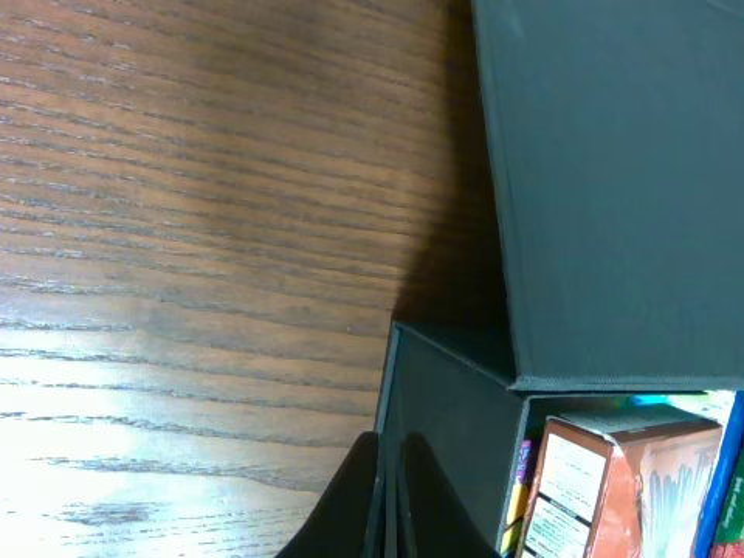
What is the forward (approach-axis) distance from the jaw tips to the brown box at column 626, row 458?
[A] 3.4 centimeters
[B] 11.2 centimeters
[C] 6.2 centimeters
[A]
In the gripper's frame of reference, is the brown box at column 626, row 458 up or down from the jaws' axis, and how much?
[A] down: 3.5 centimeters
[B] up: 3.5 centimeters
[A]
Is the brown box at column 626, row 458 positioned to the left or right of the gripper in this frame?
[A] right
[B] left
[A]
